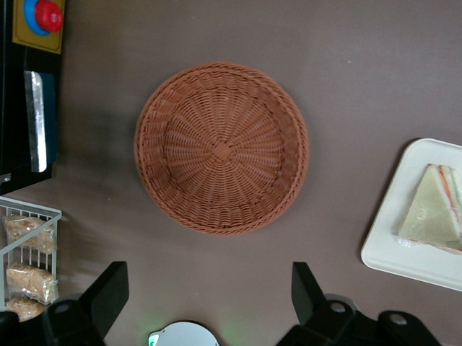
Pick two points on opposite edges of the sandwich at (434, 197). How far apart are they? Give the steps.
Physical size ≈ 15.1 cm
Edge pixels: (429, 244), (439, 165)
Size in pixels = √((439 − 429)² + (244 − 165)²) = 80 px
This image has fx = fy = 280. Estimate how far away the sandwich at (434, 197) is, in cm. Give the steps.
Distance = focal length × physical size ÷ size in pixels = 280 × 15.1 ÷ 80 = 52.9 cm
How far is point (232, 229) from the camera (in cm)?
49.9
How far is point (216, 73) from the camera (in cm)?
43.9
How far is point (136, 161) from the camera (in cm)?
49.0
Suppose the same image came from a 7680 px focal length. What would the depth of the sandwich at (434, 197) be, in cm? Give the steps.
Distance = focal length × physical size ÷ size in pixels = 7680 × 15.1 ÷ 80 = 1449.6 cm
